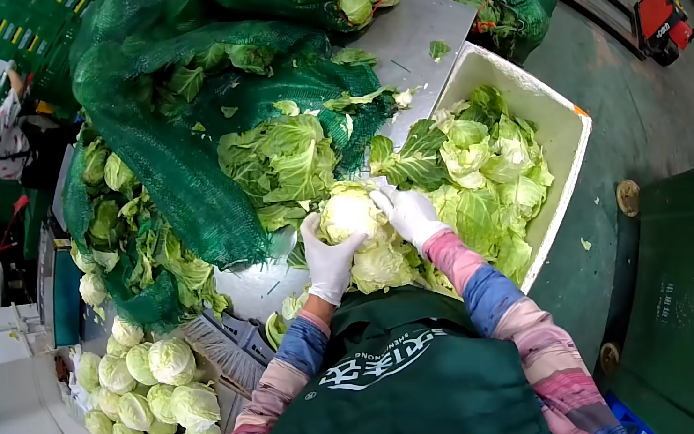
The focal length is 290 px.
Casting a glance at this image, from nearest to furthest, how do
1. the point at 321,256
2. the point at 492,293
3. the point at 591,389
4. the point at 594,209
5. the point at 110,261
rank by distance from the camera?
the point at 591,389 < the point at 492,293 < the point at 321,256 < the point at 110,261 < the point at 594,209

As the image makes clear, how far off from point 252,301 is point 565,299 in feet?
4.71

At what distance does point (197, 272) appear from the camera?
60.4cm

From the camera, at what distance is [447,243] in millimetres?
397

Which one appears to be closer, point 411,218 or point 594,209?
point 411,218

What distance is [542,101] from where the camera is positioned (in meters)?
0.65

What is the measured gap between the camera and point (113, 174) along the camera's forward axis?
600 millimetres

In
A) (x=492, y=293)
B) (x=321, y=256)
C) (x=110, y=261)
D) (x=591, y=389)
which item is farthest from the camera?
(x=110, y=261)

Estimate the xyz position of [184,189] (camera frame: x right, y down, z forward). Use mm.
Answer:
(-315, -54, 491)

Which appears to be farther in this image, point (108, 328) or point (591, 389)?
point (108, 328)

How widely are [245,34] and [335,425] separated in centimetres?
61.8

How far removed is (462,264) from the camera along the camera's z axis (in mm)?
373

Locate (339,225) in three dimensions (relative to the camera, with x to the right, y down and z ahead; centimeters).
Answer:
(-1.3, 1.4, 47.2)

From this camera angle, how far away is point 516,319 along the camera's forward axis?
29.4cm

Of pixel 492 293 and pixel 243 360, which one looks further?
pixel 243 360

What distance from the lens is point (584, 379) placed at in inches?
6.87

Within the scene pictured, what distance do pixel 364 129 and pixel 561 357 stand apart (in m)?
0.49

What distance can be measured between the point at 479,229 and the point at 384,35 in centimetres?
50.6

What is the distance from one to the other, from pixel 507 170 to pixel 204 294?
2.496ft

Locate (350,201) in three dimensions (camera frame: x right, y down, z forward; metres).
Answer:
(0.006, -0.025, 0.477)

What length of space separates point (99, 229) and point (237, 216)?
519mm

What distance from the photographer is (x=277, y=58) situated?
632 millimetres

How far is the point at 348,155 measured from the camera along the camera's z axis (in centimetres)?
56.1
